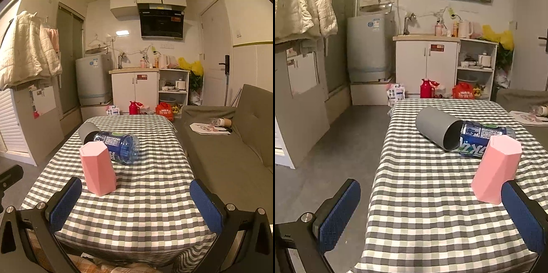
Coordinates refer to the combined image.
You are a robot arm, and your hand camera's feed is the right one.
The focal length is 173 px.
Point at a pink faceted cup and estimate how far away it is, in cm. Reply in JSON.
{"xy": [496, 168], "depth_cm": 21.8}
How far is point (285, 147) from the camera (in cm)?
83.1
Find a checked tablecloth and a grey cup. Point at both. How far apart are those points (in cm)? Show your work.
Checked tablecloth: pixel (431, 215), depth ≈ 22.6 cm
Grey cup: pixel (438, 128), depth ≈ 34.3 cm
Difference across the image ≈ 12.7 cm
Depth difference = 34.3 − 22.6 = 11.7 cm
Distance = √(difference across the image² + depth difference²) = √(12.7² + 11.7²) = 17.3 cm
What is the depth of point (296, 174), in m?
0.876
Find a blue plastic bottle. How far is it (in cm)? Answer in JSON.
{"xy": [478, 141], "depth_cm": 31.5}
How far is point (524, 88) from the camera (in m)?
1.787
